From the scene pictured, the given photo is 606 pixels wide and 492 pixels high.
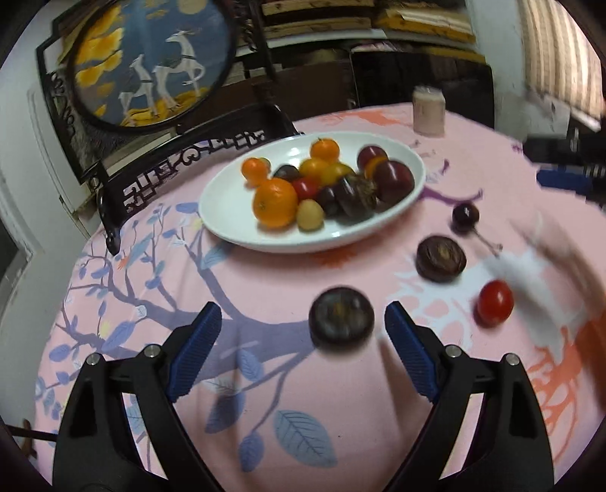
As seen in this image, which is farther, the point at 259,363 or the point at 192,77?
the point at 192,77

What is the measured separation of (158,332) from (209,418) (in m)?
0.093

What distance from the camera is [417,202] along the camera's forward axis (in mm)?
226

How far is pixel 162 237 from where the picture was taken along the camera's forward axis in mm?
268

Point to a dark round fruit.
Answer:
(340, 318)

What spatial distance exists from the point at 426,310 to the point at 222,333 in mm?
148

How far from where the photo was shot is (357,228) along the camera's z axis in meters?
0.156

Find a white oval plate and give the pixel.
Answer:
(227,223)

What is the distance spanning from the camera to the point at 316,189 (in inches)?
8.69

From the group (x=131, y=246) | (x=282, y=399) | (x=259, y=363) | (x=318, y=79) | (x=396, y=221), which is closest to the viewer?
(x=282, y=399)

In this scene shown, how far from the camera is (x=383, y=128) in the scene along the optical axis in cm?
41.1

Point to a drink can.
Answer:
[428, 110]

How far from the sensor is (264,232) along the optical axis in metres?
0.223

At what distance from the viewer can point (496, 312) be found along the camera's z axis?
10.5cm

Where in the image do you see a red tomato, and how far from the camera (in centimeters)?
(494, 302), 10.7 centimeters

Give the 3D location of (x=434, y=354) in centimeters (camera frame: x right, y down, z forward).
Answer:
(4.9, 4.3, 7.0)

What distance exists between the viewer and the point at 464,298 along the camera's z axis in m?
0.138

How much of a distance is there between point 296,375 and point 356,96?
1.208m

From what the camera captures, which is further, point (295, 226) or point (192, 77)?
point (192, 77)

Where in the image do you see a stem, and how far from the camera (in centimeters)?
[485, 240], 16.8 centimeters

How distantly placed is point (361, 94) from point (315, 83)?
0.223 m

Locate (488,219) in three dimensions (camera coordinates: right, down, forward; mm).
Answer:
(193, -22, 184)
